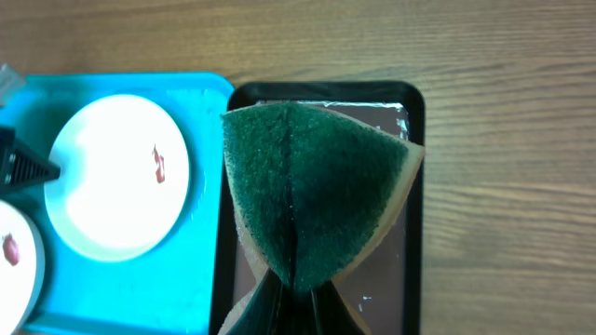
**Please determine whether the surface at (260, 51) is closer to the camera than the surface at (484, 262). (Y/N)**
N

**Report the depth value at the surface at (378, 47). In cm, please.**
about 32.2 centimeters

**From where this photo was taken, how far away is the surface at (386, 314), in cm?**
about 28.8 centimeters

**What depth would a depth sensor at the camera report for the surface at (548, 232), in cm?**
about 27.3 centimeters

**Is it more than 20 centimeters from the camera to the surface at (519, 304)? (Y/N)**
Y

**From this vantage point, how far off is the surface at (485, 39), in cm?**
about 30.2 centimeters

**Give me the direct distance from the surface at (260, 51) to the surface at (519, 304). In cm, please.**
about 36.2 centimeters

